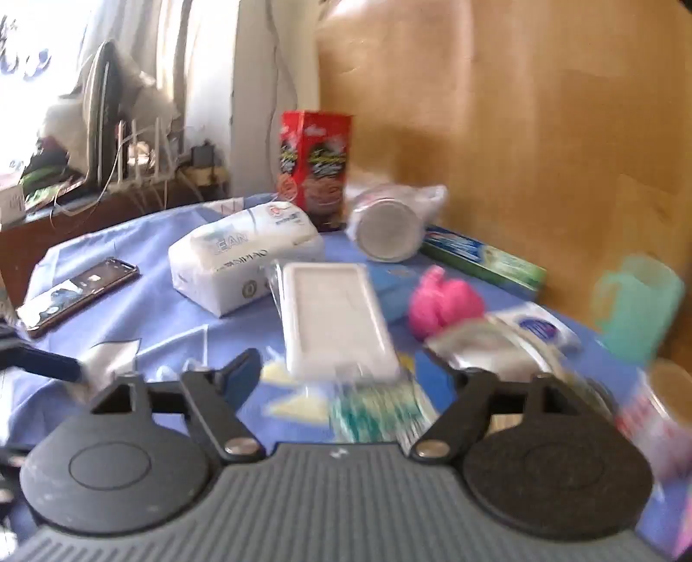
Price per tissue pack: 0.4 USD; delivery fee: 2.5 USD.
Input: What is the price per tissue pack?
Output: The price per tissue pack is 0.4 USD.
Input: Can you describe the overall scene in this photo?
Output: A table covered with a blue patterned cloth holds a mix of household items, including a white soft pack, a red package, a phone, a bright pink object and a pale green cup. A wooden panel stands behind the table, with cables and a bright window area at the left. Dark gripper parts fill the bottom of the view.
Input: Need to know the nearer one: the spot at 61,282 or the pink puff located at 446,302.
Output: The pink puff located at 446,302.
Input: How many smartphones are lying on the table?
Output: One
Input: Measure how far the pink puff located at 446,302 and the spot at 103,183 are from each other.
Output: Around 787 millimetres.
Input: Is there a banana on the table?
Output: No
